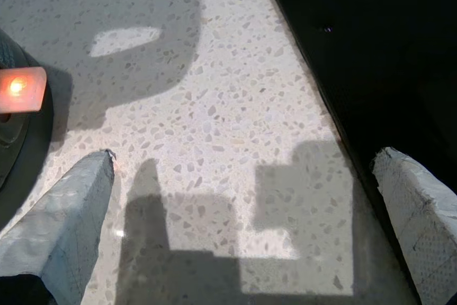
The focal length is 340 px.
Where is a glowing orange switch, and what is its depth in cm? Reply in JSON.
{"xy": [10, 93], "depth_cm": 12.7}
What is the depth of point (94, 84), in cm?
17.6
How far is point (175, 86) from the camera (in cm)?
16.6
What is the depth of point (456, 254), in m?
0.080
